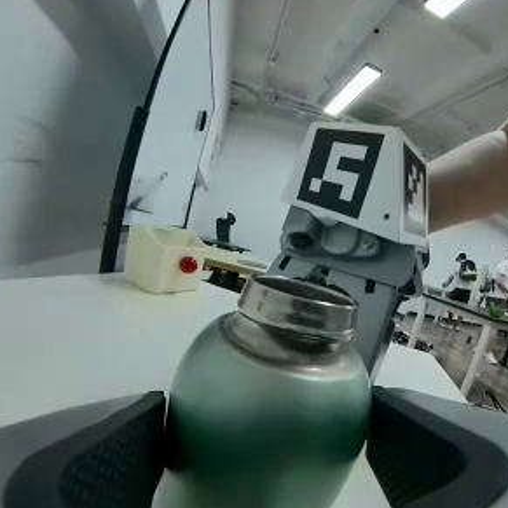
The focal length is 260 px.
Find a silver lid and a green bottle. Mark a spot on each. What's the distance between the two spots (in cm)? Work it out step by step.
Silver lid: pixel (283, 302), depth ≈ 8.1 cm
Green bottle: pixel (271, 390), depth ≈ 7.8 cm
Offset in the image plane ≈ 2.8 cm
Depth offset = 8.1 − 7.8 = 0.3 cm
Straight-line distance = √(offset in the image plane² + depth offset²) = √(2.8² + 0.3²) = 2.8 cm
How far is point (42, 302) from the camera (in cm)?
25.2
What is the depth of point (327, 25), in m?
2.252
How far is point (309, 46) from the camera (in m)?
2.650
